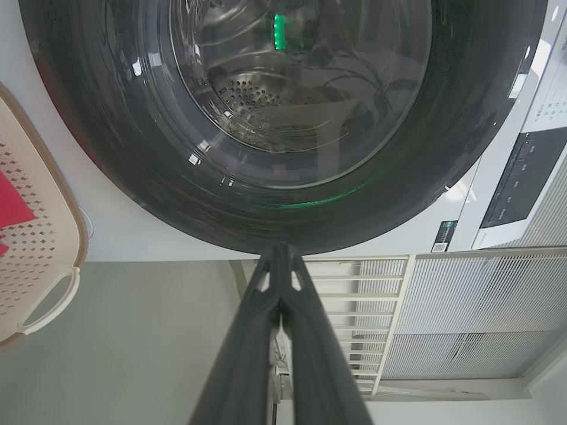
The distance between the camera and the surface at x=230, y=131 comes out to 393 millimeters.
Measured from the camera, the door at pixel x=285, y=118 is 380 millimeters away.
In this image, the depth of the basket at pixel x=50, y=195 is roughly 400 millimeters.
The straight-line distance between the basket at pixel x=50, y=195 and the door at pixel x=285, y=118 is 350 millimeters.
